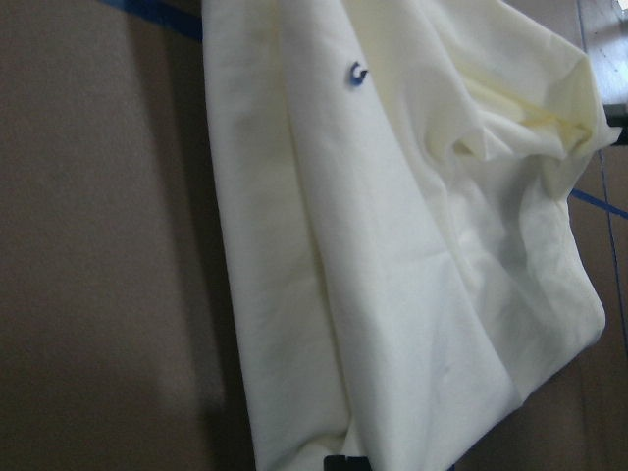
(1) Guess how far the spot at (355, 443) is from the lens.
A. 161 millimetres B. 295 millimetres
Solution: A. 161 millimetres
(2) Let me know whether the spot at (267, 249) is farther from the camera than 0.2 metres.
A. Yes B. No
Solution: B. No
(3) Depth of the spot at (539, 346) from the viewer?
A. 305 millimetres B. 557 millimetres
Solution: A. 305 millimetres
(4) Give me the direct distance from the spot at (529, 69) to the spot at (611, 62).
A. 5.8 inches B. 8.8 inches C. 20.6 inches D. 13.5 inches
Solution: C. 20.6 inches
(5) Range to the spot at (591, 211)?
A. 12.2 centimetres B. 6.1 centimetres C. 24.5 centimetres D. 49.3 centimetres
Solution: D. 49.3 centimetres
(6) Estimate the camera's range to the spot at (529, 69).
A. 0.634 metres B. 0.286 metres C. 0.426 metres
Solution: B. 0.286 metres
